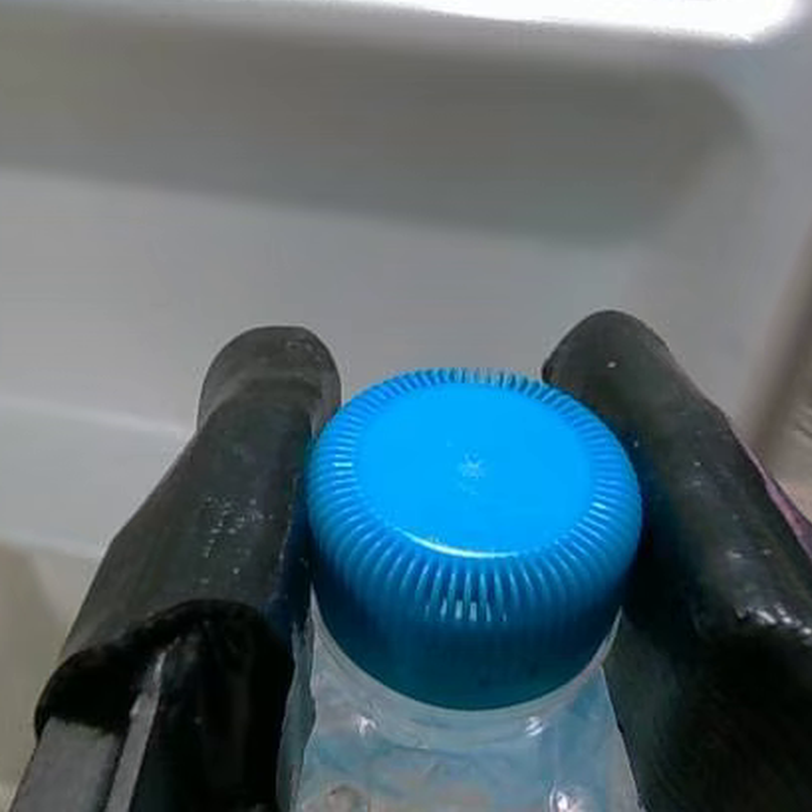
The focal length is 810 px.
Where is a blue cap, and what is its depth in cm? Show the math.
Pixel: (473, 499)
Opposite edges: (474, 372), (474, 707)
Span in pixels = 707 - 372 = 335 px
Actual span ≈ 3.0 cm
Depth = focal length · actual span / span in pixels = 810 · 3.0 / 335 = 7.3 cm
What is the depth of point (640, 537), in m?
0.068
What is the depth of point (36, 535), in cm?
27.8
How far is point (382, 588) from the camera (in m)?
0.063
